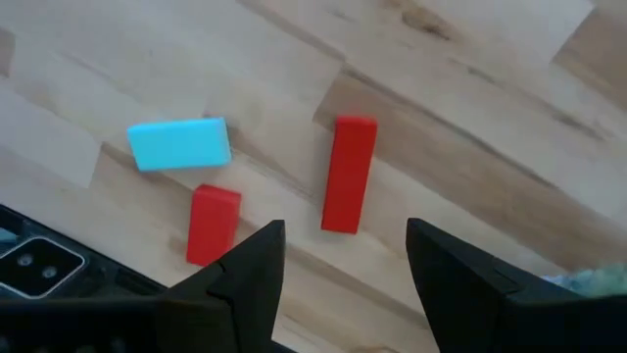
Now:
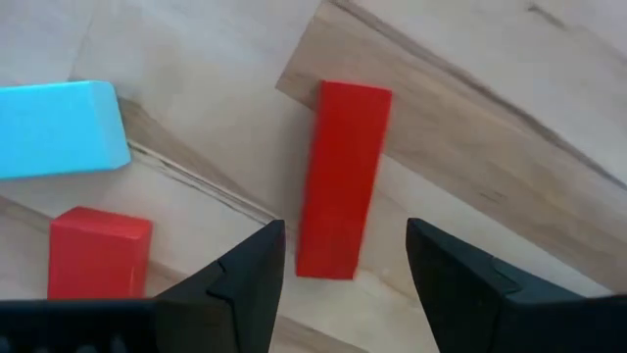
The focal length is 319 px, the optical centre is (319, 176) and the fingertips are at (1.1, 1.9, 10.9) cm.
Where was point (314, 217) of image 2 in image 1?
[332, 195]
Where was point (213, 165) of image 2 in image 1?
[276, 162]
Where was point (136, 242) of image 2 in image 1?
[233, 205]
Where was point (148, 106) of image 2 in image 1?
[243, 130]
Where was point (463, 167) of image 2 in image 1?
[431, 168]
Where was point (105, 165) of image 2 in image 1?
[217, 163]
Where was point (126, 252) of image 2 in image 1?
[228, 210]
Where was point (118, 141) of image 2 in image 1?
[225, 150]
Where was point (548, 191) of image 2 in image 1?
[491, 185]
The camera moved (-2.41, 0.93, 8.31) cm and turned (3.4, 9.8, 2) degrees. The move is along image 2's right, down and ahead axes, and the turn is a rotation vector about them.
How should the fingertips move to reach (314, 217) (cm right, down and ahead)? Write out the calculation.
Same point in image 1: (332, 195)
Lens distortion: small
Corrected for the turn = (332, 195) rotated by (-3.4, -9.8, -2) degrees = (278, 215)
Shift in x = 278 - 314 = -36 px
Pixels from centre = 278 - 319 = -41 px
Depth = (focal length * move right - pixels from centre * move ahead) / shift = (319 * (-2.41) - (-41) * 8.31) / (-36) = (-768.79 - (-340.71)) / (-36) = -428.08 / (-36) = 11.9 cm
Right of the camera = (x - centre x) * depth / focal length = (314 - 319) * 11.9 / 319 = -0.2 cm
Down from the camera = (y - centre y) * depth / focal length = (217 - 176) * 11.9 / 319 = 1.5 cm
Offset = (right, down, depth) - fingertips = (-0.2, 1.5, 11.9) - (1.1, 1.9, 10.9) = (-1.3, -0.4, 1.0) cm
Between the fingers? maybe
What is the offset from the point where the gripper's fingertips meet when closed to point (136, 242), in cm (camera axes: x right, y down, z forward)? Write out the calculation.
Same point in image 1: (233, 205)
Lens distortion: small
Corrected for the turn = (233, 205) rotated by (-3.4, -9.8, -2) degrees = (172, 231)
Shift in x = 172 - 136 = 36 px
Pixels from centre = 172 - 319 = -147 px
Depth = (focal length * move right - pixels from centre * move ahead) / shift = (319 * (-2.41) - (-147) * 8.31) / 36 = (-768.79 - (-1221.57)) / 36 = 452.78 / 36 = 12.6 cm
Right of the camera = (x - centre x) * depth / focal length = (136 - 319) * 12.6 / 319 = -7.2 cm
Down from the camera = (y - centre y) * depth / focal length = (242 - 176) * 12.6 / 319 = 2.6 cm
Offset = (right, down, depth) - fingertips = (-7.2, 2.6, 12.6) - (1.1, 1.9, 10.9) = (-8.3, 0.7, 1.7) cm
Between the fingers? no
